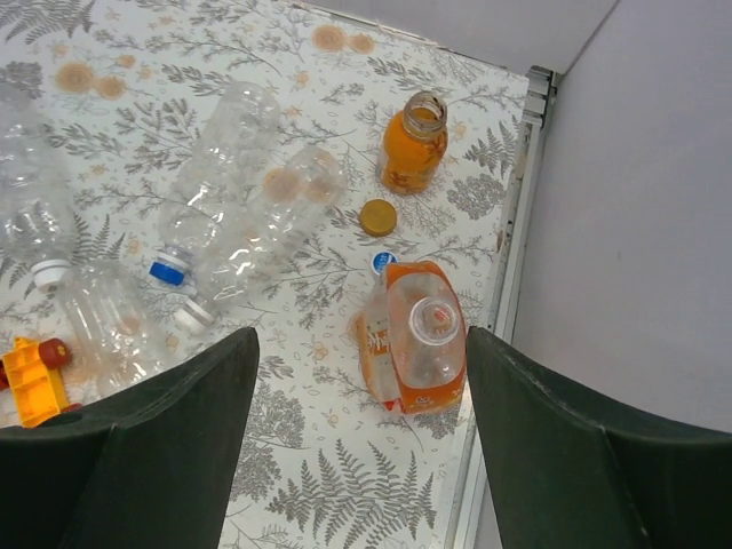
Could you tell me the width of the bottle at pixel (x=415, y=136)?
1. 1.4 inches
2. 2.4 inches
2
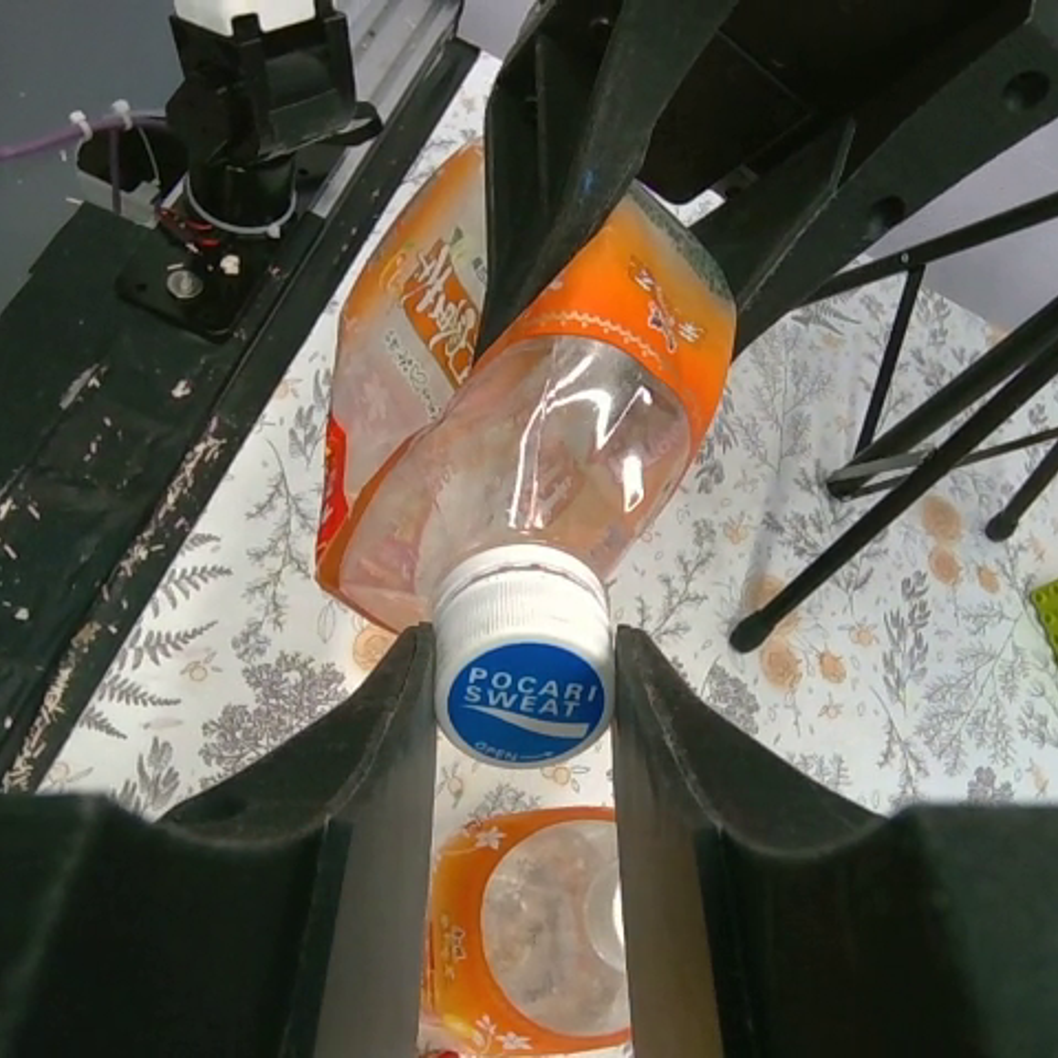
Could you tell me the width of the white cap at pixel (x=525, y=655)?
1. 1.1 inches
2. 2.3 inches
1
